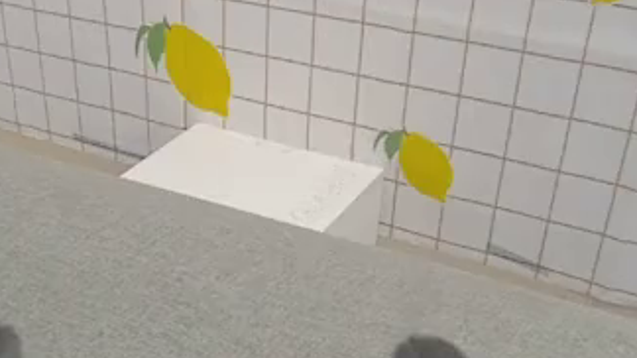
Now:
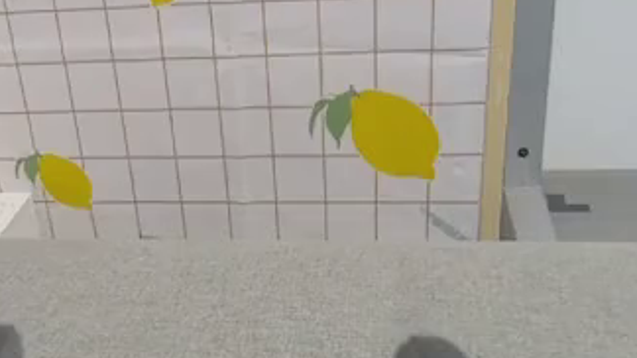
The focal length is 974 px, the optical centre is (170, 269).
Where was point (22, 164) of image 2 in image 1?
[384, 137]
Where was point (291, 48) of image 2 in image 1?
out of view
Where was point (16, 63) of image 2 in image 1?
[414, 31]
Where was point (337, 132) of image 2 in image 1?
out of view
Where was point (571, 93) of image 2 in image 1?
out of view
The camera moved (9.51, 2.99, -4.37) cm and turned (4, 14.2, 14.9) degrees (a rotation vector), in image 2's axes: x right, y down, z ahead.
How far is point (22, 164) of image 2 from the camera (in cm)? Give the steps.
Same point in image 1: (384, 137)
Lens distortion: small
Corrected for the turn = (384, 137) rotated by (-4, -14.2, -14.9) degrees = (110, 189)
Shift in x = 110 − 22 = 88 px
Pixels from centre = 110 − 170 = -60 px
Depth = (focal length × move right − pixels from centre × move ahead) / shift = (974 × 9.51 − (-60) × (-4.37)) / 88 = (9262.74 − 262.2) / 88 = 9000.54 / 88 = 102.3 cm
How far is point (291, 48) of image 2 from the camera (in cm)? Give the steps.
Same point in image 1: out of view, so can't triangulate
Depth ≈ 88.4 cm
